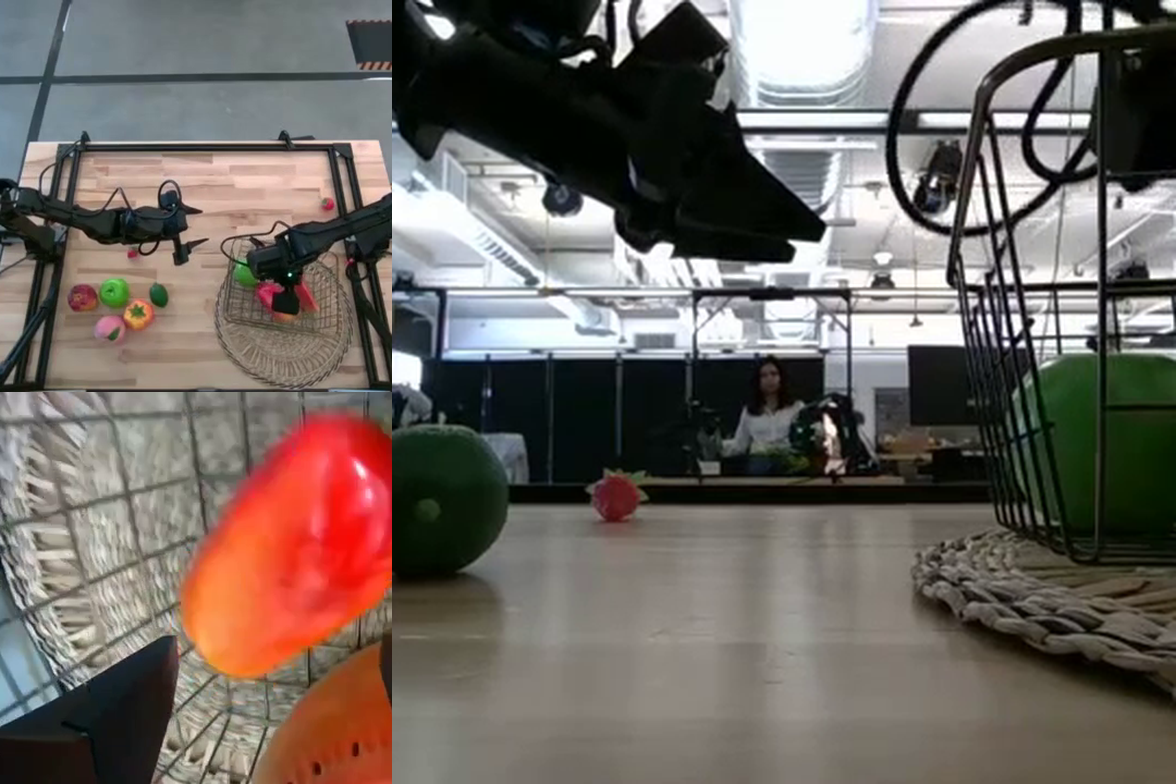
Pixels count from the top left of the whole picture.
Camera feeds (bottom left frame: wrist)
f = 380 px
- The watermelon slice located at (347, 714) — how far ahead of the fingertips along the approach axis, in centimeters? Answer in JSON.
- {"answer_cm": 1.5}
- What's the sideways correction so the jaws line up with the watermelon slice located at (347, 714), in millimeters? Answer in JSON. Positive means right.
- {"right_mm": 23}
